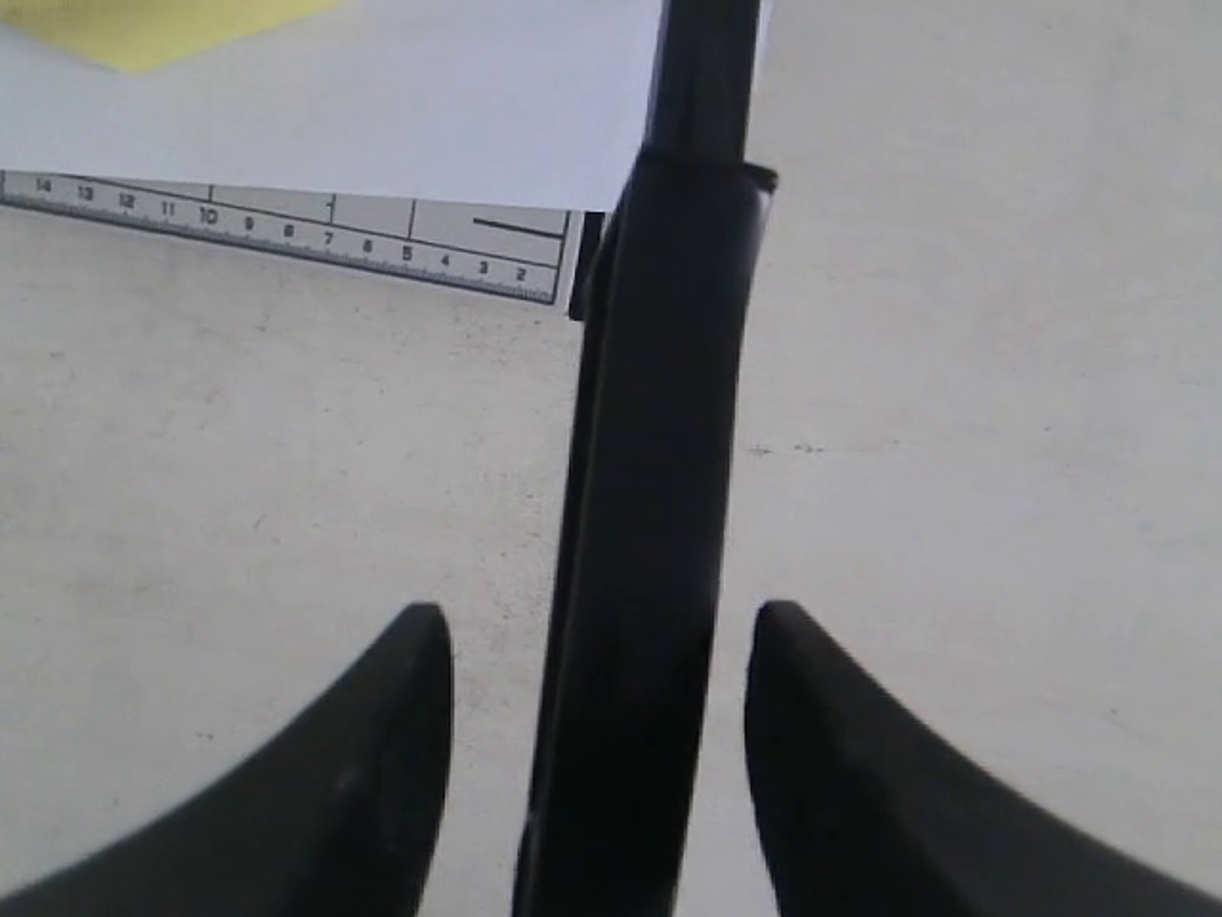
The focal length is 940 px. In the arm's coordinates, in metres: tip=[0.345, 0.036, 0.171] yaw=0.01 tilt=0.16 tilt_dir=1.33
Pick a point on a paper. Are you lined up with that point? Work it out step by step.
Paper: pixel (134, 37)
Going straight down, the gripper lands at: (604, 668)
Error right in the picture ≈ -0.101 m
Error up in the picture ≈ 0.093 m
Picture right, in the arm's axes = (cos(yaw), sin(yaw)) = (cos(0.01), sin(0.01)) = (1.000, 0.010)
Picture up, in the arm's axes = (-sin(yaw), cos(yaw)) = (-0.010, 1.000)
Move = error right × picture right + error up × picture up = -0.101 × (1.000, 0.010) + 0.093 × (-0.010, 1.000) = (-0.102, 0.092) m
Goal = tip + move = (0.345, 0.036) + (-0.102, 0.092) = (0.243, 0.128) m
Distance to move = √((-0.102)² + 0.092²) = 0.137 m
Lined up (within 0.02 m)? 0.137 ≥ 0.02, so no
